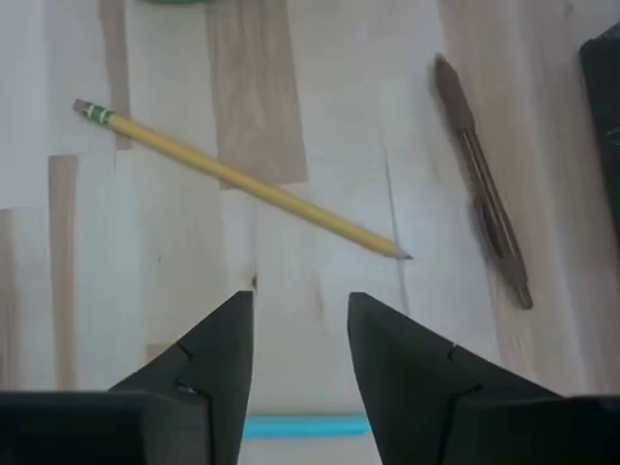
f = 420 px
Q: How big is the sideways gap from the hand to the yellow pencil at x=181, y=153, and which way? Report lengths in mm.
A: Left: 53 mm.
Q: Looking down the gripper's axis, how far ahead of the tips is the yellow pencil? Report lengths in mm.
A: 123 mm.
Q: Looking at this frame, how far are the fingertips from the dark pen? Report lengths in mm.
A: 161 mm.
